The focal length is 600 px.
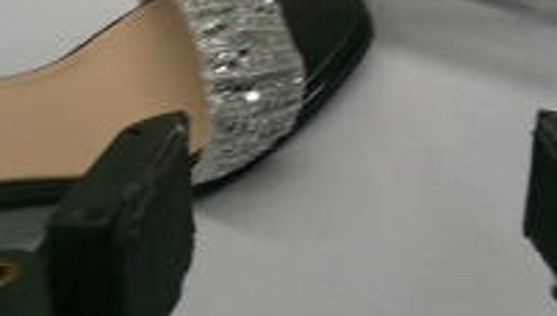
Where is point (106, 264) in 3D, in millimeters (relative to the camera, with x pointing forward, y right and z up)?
(69, -19, -12)

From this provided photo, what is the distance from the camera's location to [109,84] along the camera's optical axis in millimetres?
203

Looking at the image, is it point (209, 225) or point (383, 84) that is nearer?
point (209, 225)

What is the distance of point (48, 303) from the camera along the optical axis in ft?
0.210

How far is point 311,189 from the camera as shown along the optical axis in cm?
19.7

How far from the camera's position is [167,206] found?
0.084m

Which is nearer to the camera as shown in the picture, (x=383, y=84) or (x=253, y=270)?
(x=253, y=270)

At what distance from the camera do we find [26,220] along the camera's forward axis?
0.198 metres

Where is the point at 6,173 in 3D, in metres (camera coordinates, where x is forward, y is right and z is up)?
(0.170, -0.075, -0.004)

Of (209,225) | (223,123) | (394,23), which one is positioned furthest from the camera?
(394,23)

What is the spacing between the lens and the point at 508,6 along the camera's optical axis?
240 millimetres

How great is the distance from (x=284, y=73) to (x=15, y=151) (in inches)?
3.15

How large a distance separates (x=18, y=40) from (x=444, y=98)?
6.80 inches

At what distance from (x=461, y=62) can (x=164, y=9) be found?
0.115m

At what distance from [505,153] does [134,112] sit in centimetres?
12.3

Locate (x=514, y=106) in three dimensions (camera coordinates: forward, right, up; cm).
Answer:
(21.0, 8.4, 1.8)

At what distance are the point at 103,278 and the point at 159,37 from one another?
0.163 metres

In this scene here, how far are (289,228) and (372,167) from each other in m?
0.035

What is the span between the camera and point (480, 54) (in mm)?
226

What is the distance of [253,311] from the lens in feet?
0.574

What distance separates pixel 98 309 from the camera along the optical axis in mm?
71

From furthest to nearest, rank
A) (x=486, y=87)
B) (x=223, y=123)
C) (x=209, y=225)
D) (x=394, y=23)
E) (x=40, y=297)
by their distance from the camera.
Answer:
1. (x=394, y=23)
2. (x=486, y=87)
3. (x=209, y=225)
4. (x=223, y=123)
5. (x=40, y=297)

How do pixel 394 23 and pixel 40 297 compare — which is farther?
pixel 394 23
